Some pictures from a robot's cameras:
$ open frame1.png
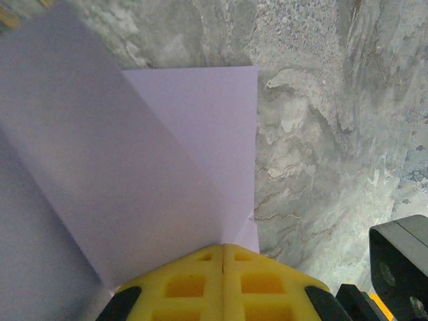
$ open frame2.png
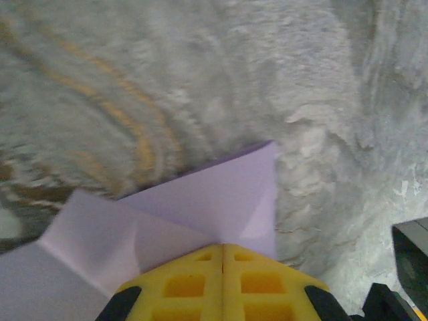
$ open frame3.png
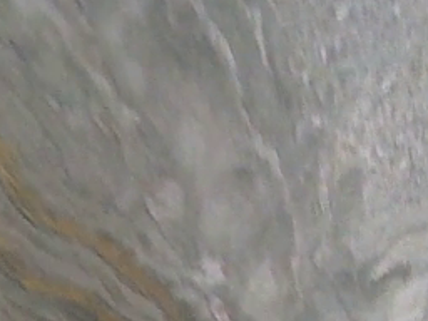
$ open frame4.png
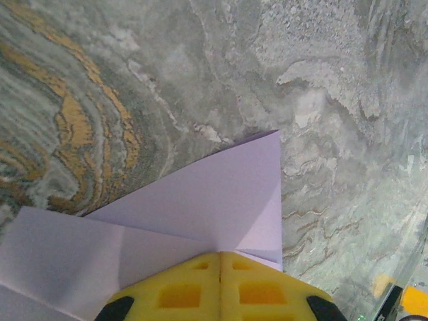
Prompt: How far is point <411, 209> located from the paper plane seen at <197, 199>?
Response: It comes to 38.5 centimetres.

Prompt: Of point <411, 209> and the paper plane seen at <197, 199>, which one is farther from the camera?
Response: Point <411, 209> is farther.

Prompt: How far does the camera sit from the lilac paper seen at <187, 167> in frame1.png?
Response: 7.3 centimetres, roughly.

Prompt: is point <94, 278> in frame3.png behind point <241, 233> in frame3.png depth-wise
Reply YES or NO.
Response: NO

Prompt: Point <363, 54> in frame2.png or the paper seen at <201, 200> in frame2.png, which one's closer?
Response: That's the paper seen at <201, 200> in frame2.png.

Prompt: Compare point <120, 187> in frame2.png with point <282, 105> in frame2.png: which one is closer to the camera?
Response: It looks like point <120, 187> in frame2.png is nearer.

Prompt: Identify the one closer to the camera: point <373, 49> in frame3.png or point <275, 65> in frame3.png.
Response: Point <275, 65> in frame3.png is the nearer one.

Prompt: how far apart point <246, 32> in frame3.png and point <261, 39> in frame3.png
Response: Somewhere around 0.4 centimetres.

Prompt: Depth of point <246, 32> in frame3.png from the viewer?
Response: Close to 9.4 centimetres.

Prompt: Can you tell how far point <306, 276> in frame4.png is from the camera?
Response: Roughly 15.6 centimetres.

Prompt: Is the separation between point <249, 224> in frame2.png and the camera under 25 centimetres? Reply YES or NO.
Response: YES

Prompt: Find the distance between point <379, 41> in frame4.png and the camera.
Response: About 15.2 centimetres from the camera.

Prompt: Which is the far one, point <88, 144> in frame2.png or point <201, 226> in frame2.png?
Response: Point <201, 226> in frame2.png, I'd say.

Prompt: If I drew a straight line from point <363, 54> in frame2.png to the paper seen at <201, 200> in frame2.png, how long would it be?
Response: It comes to 13.5 centimetres.

